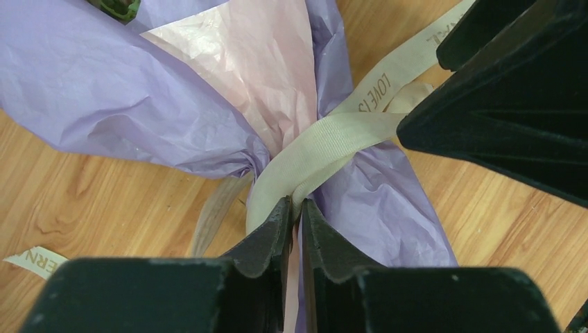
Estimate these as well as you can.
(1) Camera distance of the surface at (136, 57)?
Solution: 147 millimeters
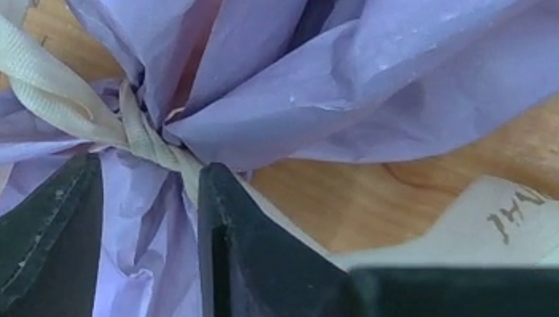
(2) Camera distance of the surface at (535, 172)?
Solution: 204 millimeters
